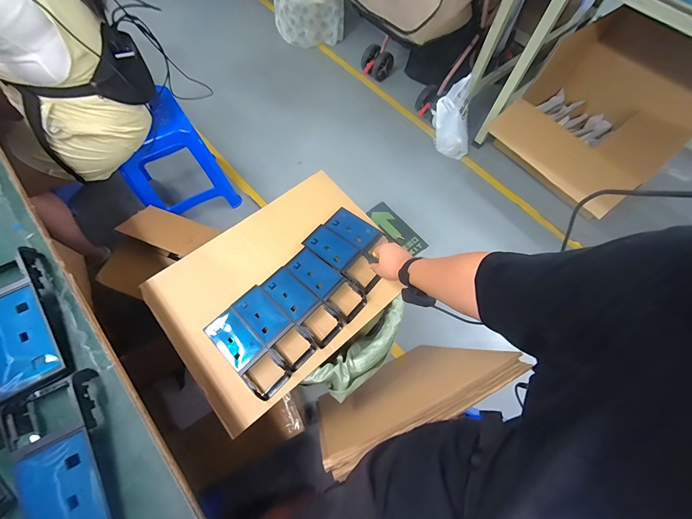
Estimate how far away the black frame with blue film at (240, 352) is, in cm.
66.1
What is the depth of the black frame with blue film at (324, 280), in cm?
73.9
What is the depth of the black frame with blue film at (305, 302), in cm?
72.0
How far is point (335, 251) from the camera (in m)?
0.759
